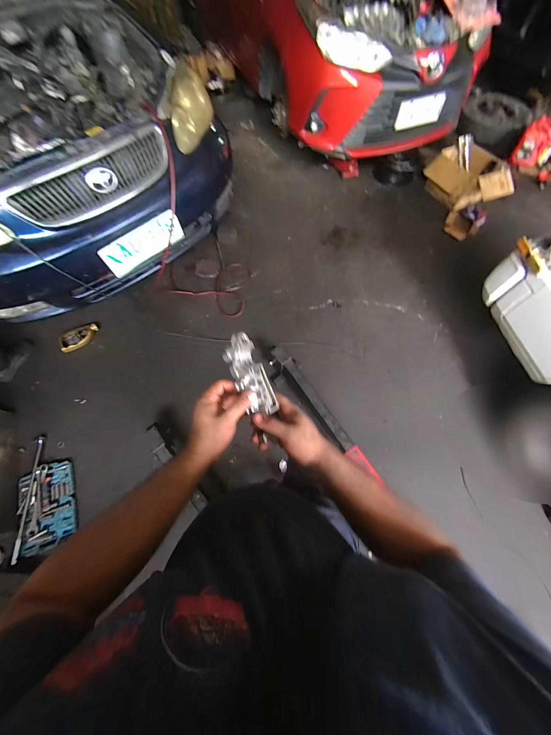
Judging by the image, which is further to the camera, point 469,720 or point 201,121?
point 201,121

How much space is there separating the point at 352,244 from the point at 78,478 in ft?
9.413

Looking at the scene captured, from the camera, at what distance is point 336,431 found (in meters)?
1.282

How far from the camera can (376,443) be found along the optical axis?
1582 millimetres

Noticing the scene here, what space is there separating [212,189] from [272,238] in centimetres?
119.4

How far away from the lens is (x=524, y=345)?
1224mm

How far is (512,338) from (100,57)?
275.7cm

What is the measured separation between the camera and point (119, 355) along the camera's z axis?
1.911 m

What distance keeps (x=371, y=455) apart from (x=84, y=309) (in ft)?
7.288

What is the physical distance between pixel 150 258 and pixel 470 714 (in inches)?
62.63

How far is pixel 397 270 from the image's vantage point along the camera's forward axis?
205.9 centimetres

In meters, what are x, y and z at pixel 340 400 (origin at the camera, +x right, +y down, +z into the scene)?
(0.431, 0.222, 1.652)

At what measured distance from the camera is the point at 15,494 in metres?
1.445

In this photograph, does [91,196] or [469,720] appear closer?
[469,720]

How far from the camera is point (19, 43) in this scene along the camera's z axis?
123.8 centimetres

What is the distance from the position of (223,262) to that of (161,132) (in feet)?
3.604

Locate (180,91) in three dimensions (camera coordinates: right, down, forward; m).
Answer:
(-0.462, -1.343, 1.204)

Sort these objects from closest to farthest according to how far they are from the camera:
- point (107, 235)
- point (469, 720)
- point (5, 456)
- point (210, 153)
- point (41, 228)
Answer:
point (469, 720), point (41, 228), point (107, 235), point (210, 153), point (5, 456)

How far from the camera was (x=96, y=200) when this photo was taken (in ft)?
3.478

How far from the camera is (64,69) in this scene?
1353 mm

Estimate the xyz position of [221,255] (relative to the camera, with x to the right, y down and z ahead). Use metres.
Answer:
(-0.467, -0.970, 2.147)

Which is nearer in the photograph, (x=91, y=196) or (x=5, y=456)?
(x=91, y=196)

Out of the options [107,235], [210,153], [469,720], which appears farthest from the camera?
[210,153]
